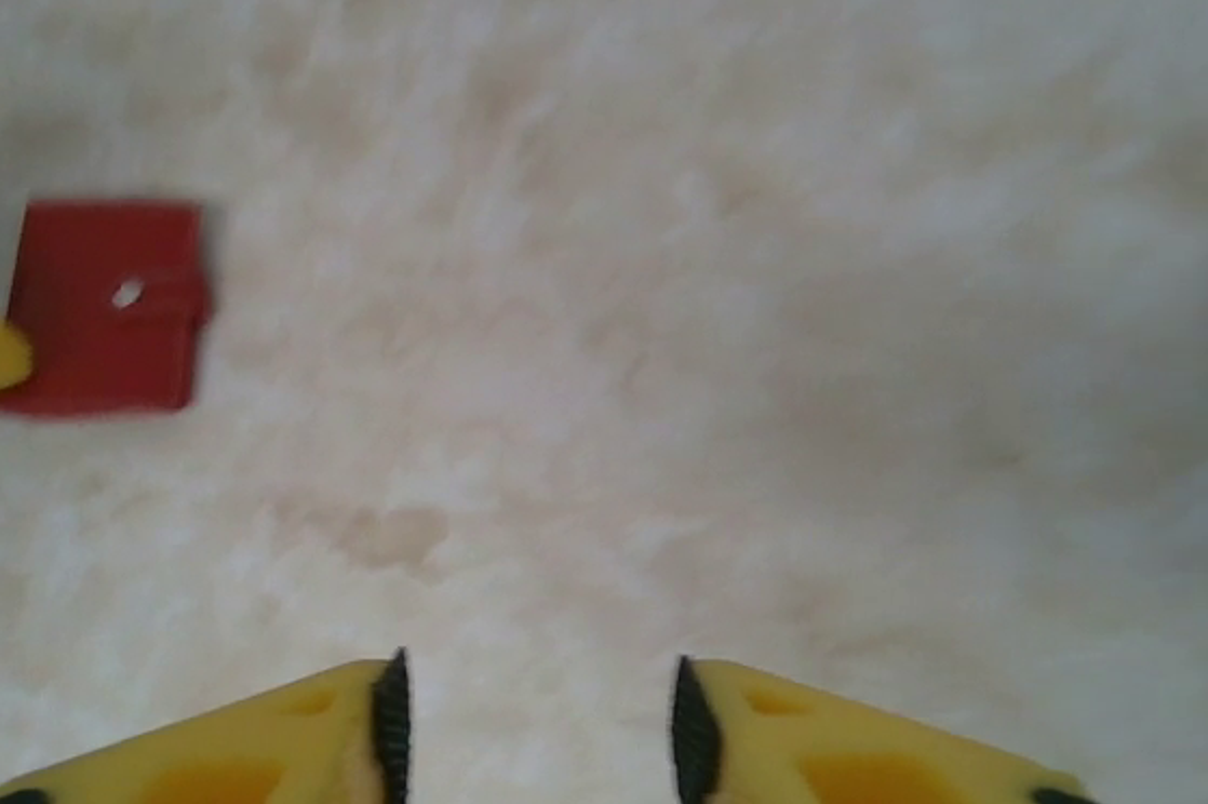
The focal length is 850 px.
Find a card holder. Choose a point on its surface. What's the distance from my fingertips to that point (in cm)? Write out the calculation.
Where the fingertips would meet: pixel (541, 702), depth ≈ 9.3 cm
Card holder: pixel (104, 307), depth ≈ 37.8 cm
Forward = object depth - fingertip depth = 37.8 - 9.3 = 28.5 cm
Right of the fingertips ≈ -19.3 cm
Down from the fingertips ≈ -6.8 cm
Distance = √(forward² + right² + down²) = √(28.5² + (-19.3)² + (-6.8)²) = 35.1 cm
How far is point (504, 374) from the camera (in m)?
0.34
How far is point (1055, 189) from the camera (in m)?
0.32
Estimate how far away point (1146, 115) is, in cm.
32.3
